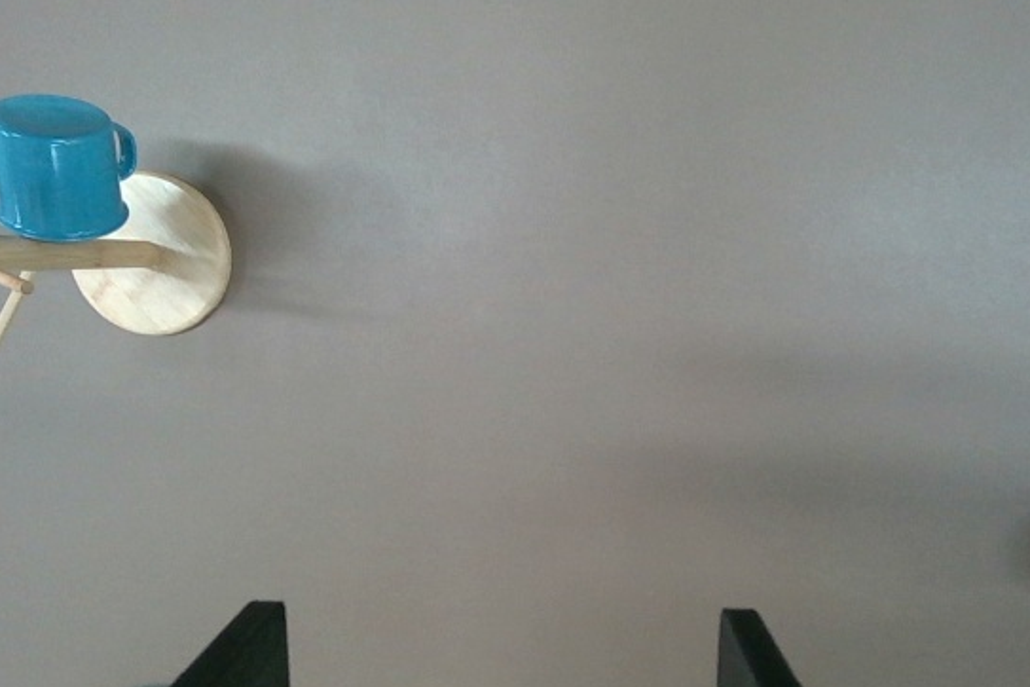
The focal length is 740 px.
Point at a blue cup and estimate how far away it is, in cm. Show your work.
Location: (61, 156)
Edges: (62, 97), (62, 240)
Size in the image = 240 − 97 = 143 px
Real size ≈ 8.8 cm
Distance = focal length × real size ÷ size in the image = 740 × 8.8 ÷ 143 = 45.5 cm
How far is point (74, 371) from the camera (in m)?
0.613
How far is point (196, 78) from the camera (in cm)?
57.2
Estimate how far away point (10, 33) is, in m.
0.571
